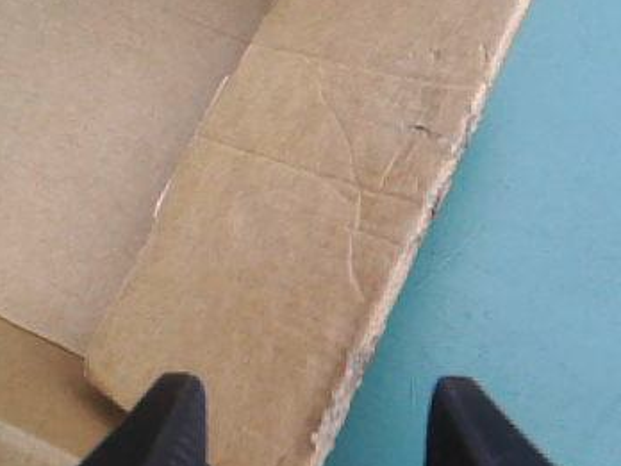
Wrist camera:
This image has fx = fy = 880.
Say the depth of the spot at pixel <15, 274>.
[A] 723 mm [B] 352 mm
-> B
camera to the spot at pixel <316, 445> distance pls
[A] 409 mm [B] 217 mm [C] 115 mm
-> B
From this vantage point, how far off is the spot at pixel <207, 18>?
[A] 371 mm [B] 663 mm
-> A
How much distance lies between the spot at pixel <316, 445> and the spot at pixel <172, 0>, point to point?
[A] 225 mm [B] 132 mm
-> A
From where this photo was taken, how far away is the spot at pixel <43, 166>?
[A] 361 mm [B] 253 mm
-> A
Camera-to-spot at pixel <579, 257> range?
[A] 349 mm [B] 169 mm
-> A
